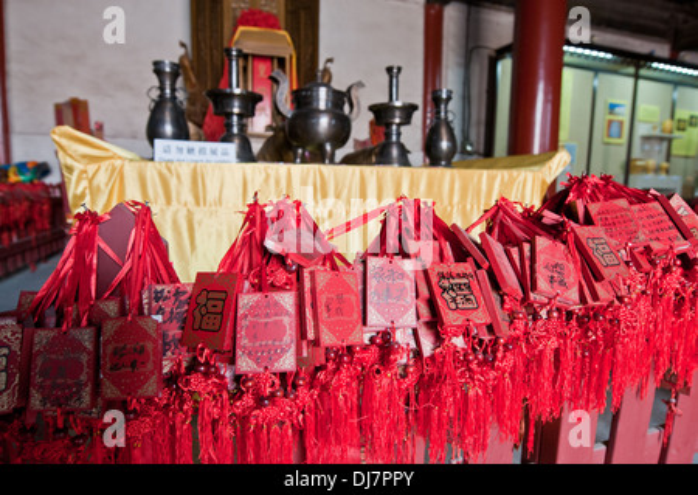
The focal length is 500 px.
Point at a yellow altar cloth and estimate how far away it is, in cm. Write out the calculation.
Pixel: (317, 186)
Endpoints: (70, 191), (545, 191)
Apparent span = 545 − 70 = 475 px
Real span ≈ 185.0 cm
Distance from the camera = focal length × real span ÷ apparent span = 500 × 185.0 ÷ 475 = 194.7 cm
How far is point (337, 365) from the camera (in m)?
0.892
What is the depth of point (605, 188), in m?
1.184
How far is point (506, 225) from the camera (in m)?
1.087
